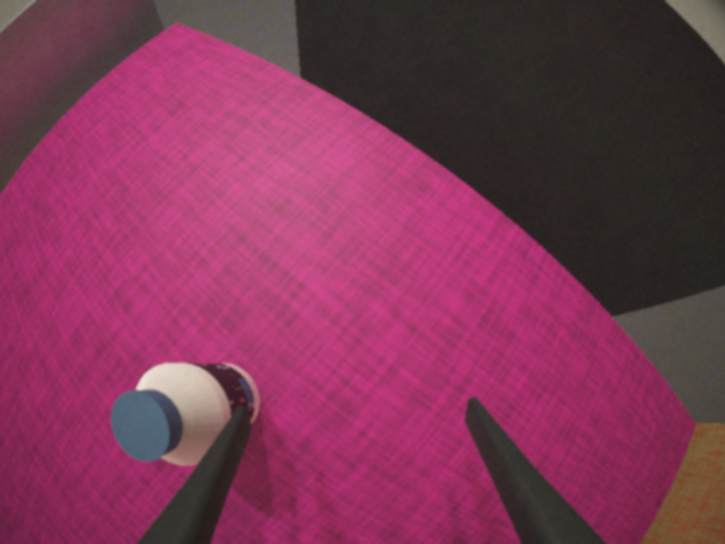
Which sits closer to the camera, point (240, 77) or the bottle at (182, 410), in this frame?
The bottle at (182, 410)
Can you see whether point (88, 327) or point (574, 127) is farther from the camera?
Point (574, 127)
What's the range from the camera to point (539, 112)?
38.7 cm
